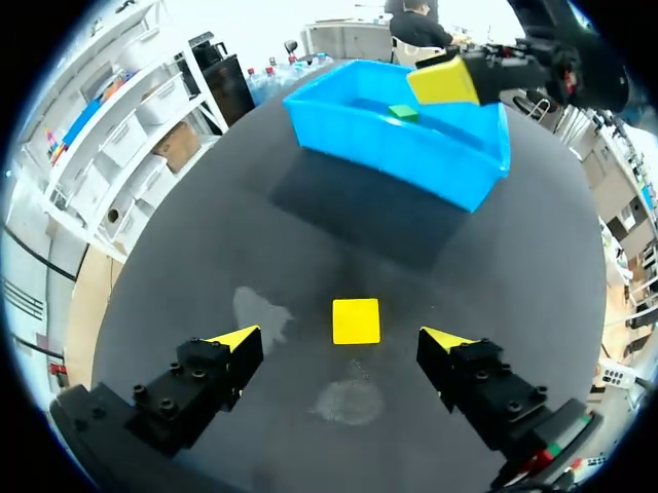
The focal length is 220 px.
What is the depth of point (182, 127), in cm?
95.7
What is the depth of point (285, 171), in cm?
23.7
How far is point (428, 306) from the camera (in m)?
0.163
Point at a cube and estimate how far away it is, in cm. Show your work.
Pixel: (355, 321)
Endpoints: (332, 321), (379, 321)
Size in the image = 379 - 332 = 47 px
Actual size ~ 3.1 cm
Depth = focal length * actual size / size in the image = 220 * 3.1 / 47 = 14.5 cm
